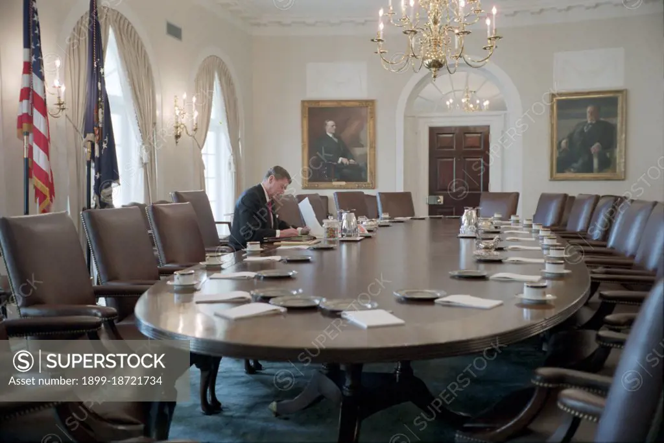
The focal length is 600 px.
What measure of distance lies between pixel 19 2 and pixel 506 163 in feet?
23.5

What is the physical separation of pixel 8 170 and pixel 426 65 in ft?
11.6

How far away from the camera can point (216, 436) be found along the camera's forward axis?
282 centimetres

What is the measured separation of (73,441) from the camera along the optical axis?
1.57 m

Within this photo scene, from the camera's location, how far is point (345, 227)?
4355mm

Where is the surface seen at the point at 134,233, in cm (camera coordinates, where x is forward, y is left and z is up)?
(324, 106, -7)

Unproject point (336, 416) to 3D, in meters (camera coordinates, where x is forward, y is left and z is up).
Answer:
(3.06, -0.02, -0.99)

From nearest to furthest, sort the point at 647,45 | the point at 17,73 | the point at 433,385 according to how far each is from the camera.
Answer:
the point at 433,385
the point at 17,73
the point at 647,45

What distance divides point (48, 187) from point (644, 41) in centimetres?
814

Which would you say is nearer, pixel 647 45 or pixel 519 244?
pixel 519 244

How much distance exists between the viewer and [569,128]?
29.6 feet

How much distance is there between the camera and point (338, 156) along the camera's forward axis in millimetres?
9641

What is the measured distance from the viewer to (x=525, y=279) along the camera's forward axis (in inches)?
97.3

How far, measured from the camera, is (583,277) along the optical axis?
8.57 ft

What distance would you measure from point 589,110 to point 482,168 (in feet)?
6.31

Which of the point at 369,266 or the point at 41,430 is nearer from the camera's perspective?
the point at 41,430

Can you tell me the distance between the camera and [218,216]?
8.90 meters

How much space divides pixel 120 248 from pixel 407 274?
1498 millimetres

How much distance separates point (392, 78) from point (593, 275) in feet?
22.6

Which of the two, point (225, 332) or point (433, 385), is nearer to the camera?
point (225, 332)

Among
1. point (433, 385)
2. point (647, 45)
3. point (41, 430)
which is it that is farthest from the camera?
point (647, 45)

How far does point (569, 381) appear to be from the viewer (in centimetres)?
155

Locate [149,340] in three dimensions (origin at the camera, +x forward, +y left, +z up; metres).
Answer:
(2.51, 0.76, -0.49)
